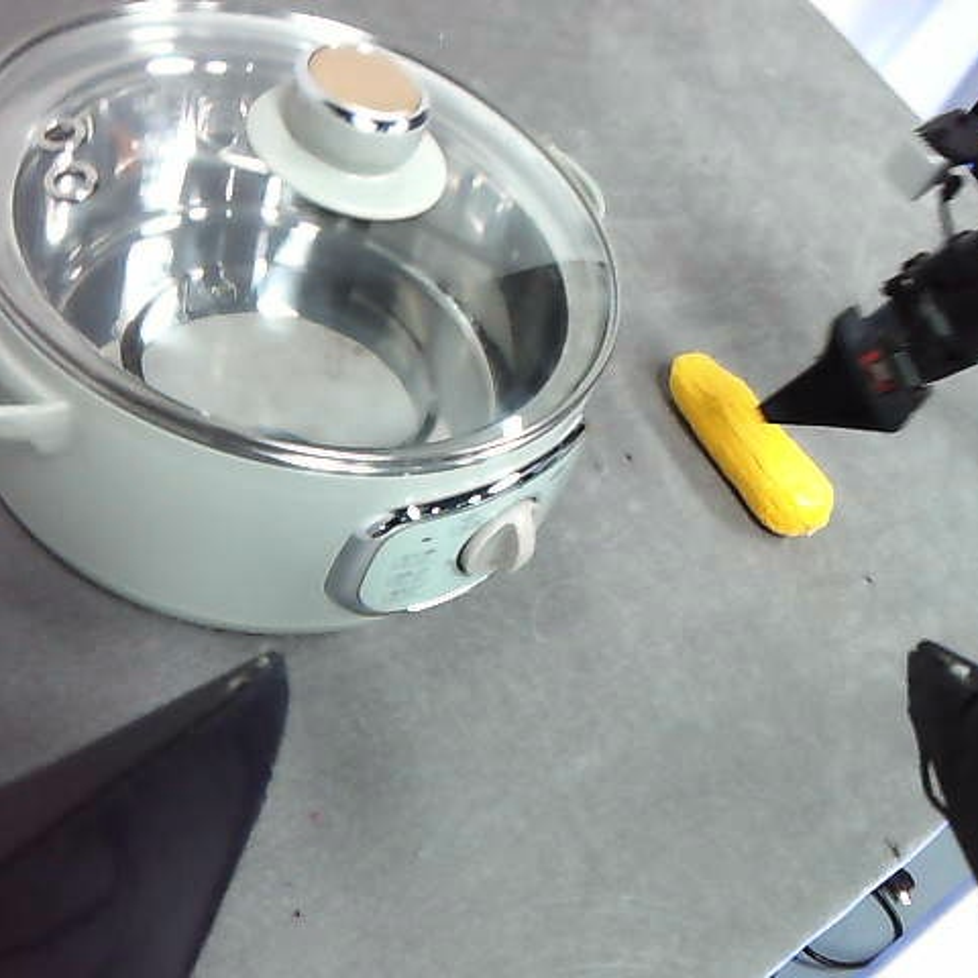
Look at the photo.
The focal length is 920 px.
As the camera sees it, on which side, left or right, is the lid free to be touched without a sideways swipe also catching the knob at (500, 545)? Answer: Left.
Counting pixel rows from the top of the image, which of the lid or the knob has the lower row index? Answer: The lid.
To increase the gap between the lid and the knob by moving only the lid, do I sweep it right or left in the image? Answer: Left.
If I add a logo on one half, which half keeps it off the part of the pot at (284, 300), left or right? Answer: Right.
